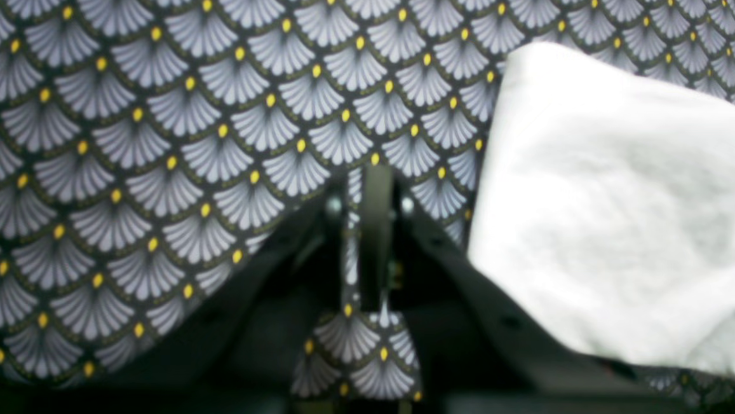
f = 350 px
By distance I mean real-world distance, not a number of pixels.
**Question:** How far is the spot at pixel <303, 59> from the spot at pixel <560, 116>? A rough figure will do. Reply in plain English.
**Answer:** Straight-line distance, the spot at pixel <303, 59> to the spot at pixel <560, 116>: 13 cm.

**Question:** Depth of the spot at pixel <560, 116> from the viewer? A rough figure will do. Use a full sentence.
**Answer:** The spot at pixel <560, 116> lies at roughly 17 cm from the camera.

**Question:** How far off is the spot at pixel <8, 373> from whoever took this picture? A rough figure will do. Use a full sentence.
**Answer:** The spot at pixel <8, 373> is at a depth of 15 cm.

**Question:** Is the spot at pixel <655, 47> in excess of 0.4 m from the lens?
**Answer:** No.

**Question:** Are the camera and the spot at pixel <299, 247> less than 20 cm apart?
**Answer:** Yes.

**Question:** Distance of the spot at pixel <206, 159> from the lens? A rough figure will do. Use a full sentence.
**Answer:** Measured from the camera, the spot at pixel <206, 159> is 17 cm away.

